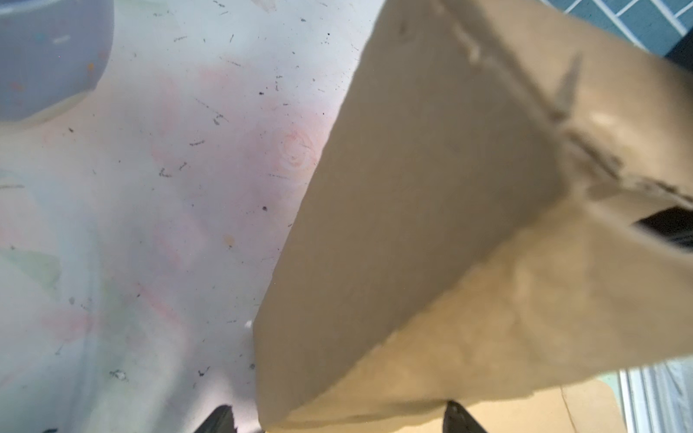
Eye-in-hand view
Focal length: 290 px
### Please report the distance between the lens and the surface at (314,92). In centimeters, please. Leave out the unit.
25.4

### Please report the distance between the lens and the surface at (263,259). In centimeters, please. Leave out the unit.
17.8

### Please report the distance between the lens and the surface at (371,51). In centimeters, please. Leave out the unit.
6.9

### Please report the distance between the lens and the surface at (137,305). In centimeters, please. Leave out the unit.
14.0

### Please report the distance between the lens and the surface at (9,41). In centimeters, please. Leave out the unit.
10.7

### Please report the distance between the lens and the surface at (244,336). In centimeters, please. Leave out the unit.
15.6

